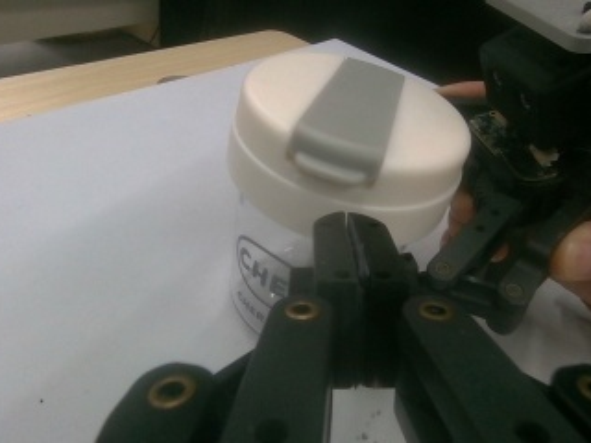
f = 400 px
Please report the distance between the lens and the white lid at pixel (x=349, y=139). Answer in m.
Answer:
0.109 metres.
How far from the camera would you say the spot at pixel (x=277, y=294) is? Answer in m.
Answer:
Roughly 0.151 metres.
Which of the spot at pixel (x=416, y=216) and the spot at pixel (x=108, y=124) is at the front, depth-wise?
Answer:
That's the spot at pixel (x=416, y=216).
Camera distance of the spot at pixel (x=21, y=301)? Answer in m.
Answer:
Roughly 0.184 metres from the viewpoint.
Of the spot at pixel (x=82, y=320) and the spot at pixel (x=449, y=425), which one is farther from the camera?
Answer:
The spot at pixel (x=82, y=320), it's more distant.
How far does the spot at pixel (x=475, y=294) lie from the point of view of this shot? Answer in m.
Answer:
The depth is 0.125 metres.
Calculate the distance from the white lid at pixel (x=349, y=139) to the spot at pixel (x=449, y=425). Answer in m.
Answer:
I'd say 0.076 metres.
